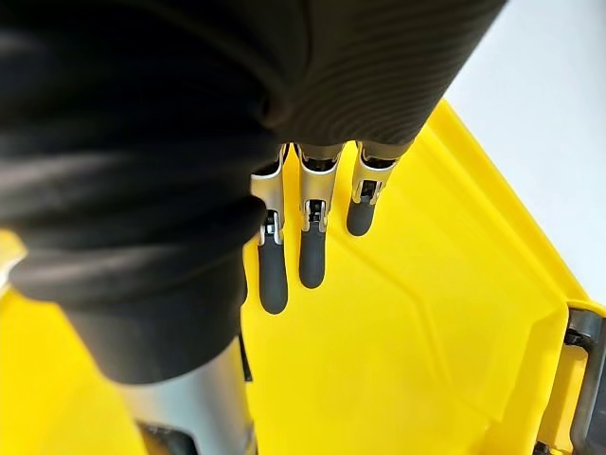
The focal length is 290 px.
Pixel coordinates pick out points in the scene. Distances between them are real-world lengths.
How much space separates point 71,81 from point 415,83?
0.06 m

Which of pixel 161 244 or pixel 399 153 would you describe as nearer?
pixel 161 244

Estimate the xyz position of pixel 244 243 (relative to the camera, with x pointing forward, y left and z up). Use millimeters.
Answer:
(61, 11, -1)

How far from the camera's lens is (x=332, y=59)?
0.06 metres

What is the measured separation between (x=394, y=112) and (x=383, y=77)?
0.01 meters

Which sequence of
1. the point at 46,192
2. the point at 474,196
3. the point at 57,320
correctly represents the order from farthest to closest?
the point at 474,196 → the point at 57,320 → the point at 46,192

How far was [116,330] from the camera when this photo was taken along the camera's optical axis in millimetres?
51

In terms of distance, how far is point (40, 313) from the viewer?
0.287ft

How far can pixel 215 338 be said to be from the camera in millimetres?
59

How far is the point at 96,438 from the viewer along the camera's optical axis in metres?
0.10

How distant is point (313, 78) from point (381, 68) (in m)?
0.01

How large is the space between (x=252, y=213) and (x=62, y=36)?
1.53 inches

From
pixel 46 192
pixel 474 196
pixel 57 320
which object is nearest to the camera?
pixel 46 192

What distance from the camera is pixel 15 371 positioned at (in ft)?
0.30

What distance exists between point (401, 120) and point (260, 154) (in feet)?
0.13

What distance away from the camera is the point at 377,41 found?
53 mm

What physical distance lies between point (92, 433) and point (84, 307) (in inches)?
3.47

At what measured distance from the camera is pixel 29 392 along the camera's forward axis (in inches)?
3.72

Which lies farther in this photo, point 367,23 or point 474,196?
point 474,196

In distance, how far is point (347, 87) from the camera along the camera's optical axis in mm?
66

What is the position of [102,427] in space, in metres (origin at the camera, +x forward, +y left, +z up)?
(0.104, 0.070, -0.069)

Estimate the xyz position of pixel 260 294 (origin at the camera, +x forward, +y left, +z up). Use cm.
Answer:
(13.6, 1.6, -2.6)

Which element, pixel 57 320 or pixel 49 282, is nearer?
pixel 49 282
